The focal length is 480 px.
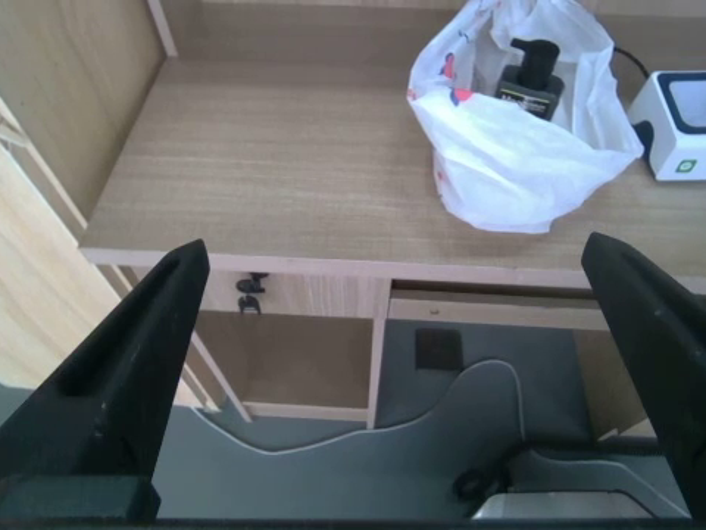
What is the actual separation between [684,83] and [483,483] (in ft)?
2.691

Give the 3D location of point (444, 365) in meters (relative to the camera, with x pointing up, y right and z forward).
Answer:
(-0.246, 0.219, 1.181)

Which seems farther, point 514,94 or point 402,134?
point 402,134

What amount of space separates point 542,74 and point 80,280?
1.926 feet

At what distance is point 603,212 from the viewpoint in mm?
526

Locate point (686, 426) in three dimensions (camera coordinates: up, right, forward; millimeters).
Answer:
(-29, 60, 89)

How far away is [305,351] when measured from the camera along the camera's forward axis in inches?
42.32

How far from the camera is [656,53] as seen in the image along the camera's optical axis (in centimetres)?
70.0

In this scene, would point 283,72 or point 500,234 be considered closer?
point 500,234

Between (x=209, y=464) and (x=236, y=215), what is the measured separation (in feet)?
2.444

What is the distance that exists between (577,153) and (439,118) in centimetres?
12.7

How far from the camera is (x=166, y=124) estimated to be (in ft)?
1.947

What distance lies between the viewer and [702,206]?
53.3 centimetres

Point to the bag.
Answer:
(516, 102)

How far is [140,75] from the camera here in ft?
2.049

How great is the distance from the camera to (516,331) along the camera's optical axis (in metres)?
1.238

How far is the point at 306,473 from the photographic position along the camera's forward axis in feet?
3.402

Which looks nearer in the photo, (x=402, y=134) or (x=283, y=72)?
(x=402, y=134)
